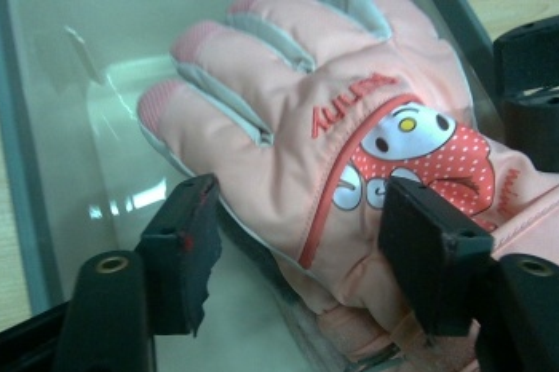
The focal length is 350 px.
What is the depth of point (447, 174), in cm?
9.7
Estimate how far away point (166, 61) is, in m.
0.219
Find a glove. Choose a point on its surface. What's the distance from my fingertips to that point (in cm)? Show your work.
Where the fingertips would meet: at (297, 214), depth ≈ 11.4 cm
Glove: at (313, 107), depth ≈ 10.2 cm
Forward = object depth − fingertip depth = 10.2 − 11.4 = -1.2 cm
Right of the fingertips ≈ 0.4 cm
Down from the fingertips ≈ -3.2 cm
Straight-line distance = √(forward² + right² + down²) = √((-1.2)² + 0.4² + (-3.2)²) = 3.4 cm
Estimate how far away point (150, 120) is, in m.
0.120
